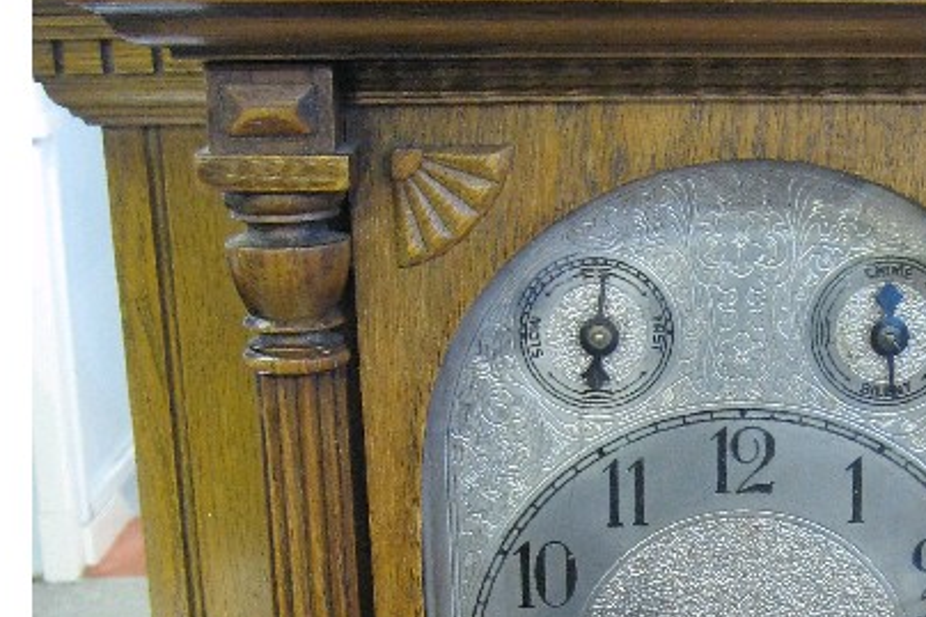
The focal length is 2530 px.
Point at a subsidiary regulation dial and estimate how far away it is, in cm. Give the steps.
Pixel: (597, 331)
Edge pixels: (521, 294), (663, 365)
Span in pixels = √((663 - 521)² + (365 - 294)²) = 159 px
Real span ≈ 4.1 cm
Distance from the camera = focal length · real span / span in pixels = 2530 · 4.1 / 159 = 65.2 cm
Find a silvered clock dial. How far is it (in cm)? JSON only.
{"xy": [741, 595], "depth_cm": 66.2}
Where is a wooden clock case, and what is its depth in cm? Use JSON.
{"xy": [361, 264], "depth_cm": 61.7}
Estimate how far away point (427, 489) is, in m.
0.643
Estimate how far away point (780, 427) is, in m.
0.650
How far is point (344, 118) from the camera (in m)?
0.608
